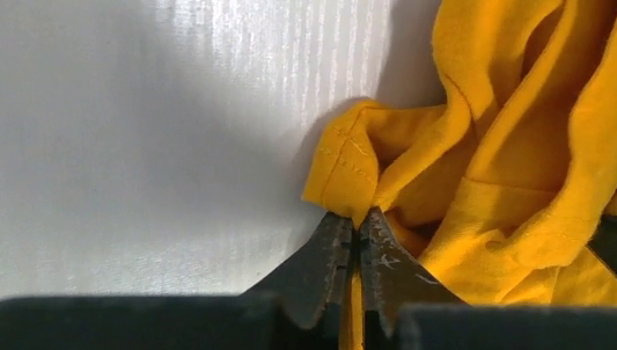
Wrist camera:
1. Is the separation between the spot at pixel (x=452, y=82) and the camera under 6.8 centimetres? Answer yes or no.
no
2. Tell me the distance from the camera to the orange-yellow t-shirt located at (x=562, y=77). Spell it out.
fourteen centimetres
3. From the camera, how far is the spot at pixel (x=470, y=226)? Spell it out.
fourteen centimetres
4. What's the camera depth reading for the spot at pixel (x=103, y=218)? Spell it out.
twelve centimetres
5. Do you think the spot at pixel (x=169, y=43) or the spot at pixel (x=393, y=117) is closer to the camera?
the spot at pixel (x=169, y=43)
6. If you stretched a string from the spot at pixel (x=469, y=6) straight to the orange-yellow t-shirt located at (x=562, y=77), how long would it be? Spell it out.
four centimetres
